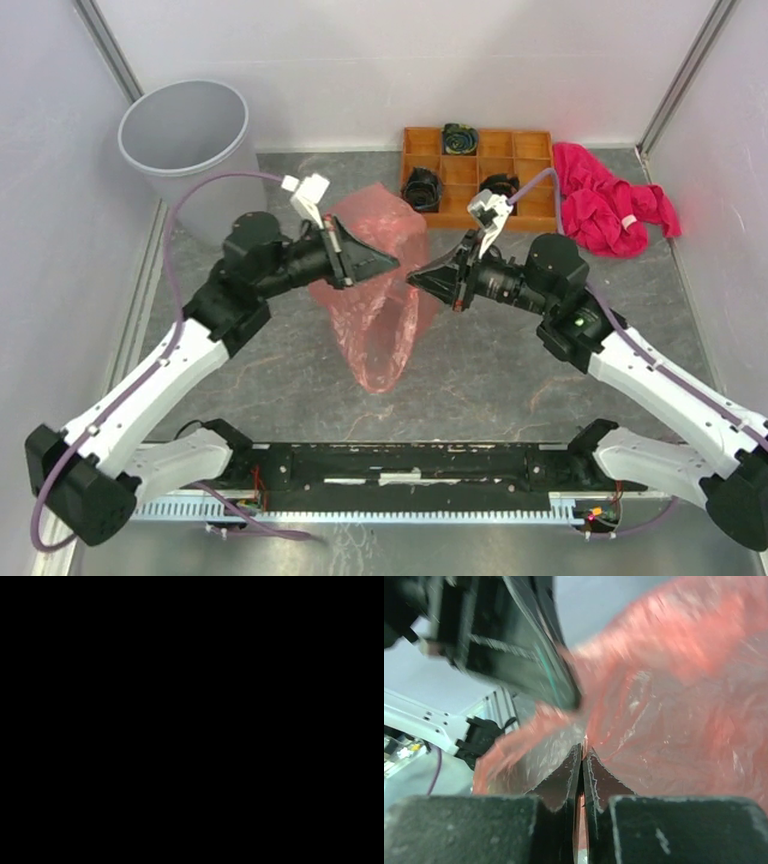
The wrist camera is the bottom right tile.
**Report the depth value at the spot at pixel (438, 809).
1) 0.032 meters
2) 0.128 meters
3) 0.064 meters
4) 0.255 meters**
1

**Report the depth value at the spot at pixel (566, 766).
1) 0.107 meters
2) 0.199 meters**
1

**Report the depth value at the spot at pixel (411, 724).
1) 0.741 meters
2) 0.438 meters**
2

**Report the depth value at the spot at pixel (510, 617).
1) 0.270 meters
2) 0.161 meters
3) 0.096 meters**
2

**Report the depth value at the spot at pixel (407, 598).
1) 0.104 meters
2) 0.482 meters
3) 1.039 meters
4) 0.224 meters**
4

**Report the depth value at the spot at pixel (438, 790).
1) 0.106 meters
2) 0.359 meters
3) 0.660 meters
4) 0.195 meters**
3

